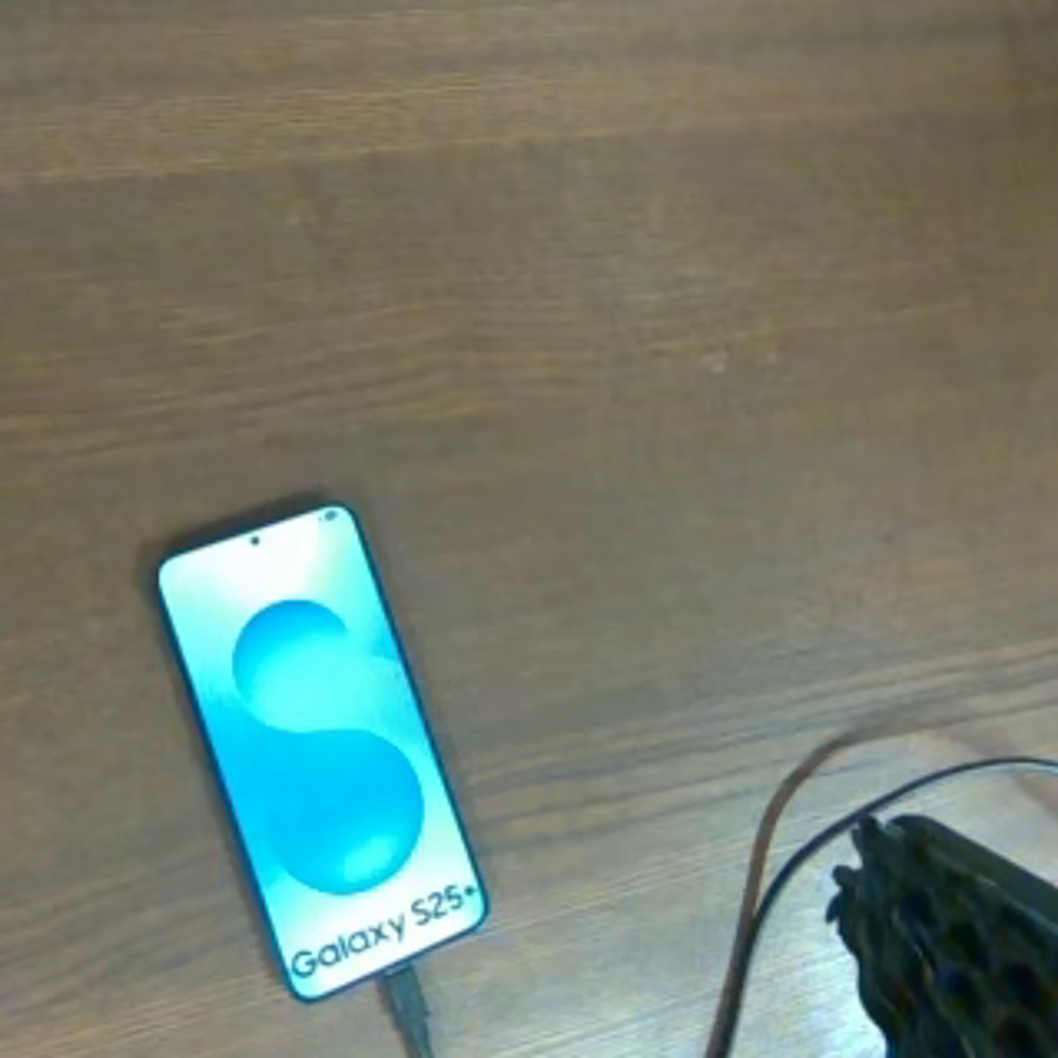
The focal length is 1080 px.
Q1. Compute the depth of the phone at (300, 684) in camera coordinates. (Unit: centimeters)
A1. 37.2 cm.

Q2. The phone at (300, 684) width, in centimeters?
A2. 7.5 cm.

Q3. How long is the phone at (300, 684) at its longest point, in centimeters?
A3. 15.7 cm.

